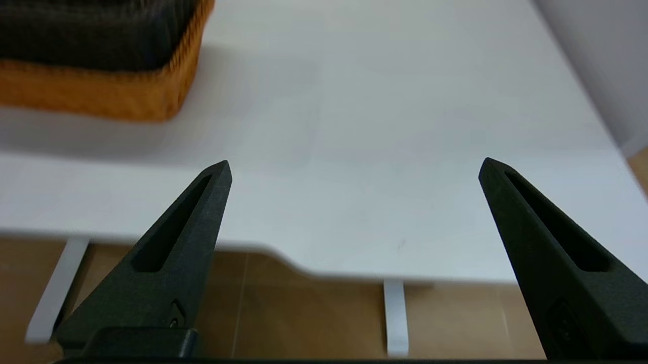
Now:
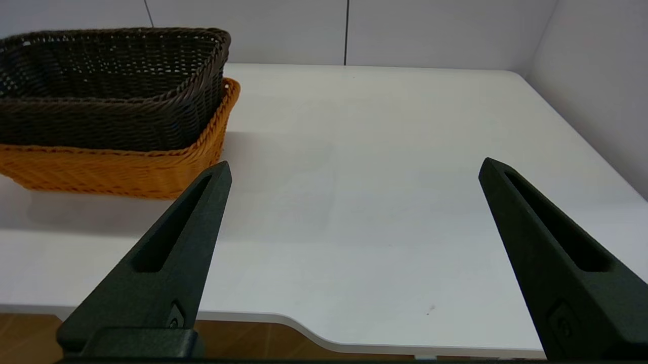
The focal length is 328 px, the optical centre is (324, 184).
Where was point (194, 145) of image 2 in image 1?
[167, 67]
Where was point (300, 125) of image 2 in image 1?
[281, 40]
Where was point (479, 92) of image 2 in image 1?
[476, 12]
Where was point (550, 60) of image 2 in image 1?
out of view
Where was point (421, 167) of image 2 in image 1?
[405, 98]
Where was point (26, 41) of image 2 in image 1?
out of view
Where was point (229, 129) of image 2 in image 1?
[203, 44]
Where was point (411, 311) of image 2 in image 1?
[381, 243]
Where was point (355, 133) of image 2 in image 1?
[340, 54]
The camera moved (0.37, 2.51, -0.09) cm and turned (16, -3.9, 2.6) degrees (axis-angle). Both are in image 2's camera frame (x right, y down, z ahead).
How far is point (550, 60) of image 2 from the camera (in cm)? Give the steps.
Match in image 1: out of view, so can't triangulate
Estimated depth ≈ 61.4 cm
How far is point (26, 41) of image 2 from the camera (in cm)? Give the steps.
Match in image 1: out of view, so can't triangulate
Estimated depth ≈ 43.0 cm
